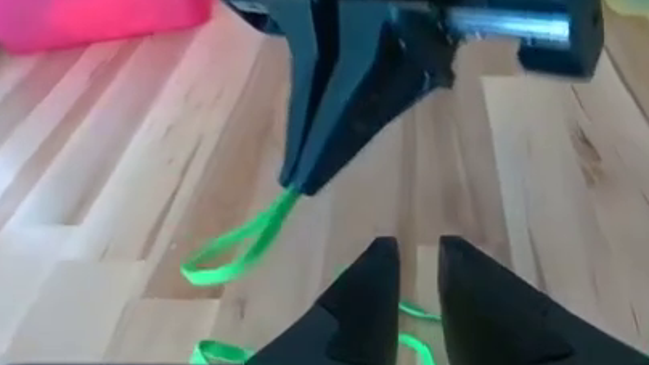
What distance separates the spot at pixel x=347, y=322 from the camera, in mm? 68
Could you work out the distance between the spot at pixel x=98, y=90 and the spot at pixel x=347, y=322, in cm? 36.9
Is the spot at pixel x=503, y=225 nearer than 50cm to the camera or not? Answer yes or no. yes
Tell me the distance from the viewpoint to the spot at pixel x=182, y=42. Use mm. 427
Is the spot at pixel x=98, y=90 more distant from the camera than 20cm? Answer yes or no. yes
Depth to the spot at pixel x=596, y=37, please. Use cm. 16.9
